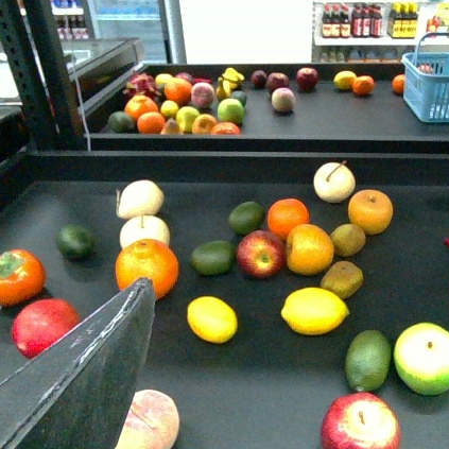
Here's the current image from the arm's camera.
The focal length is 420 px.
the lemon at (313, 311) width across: 7.7 centimetres
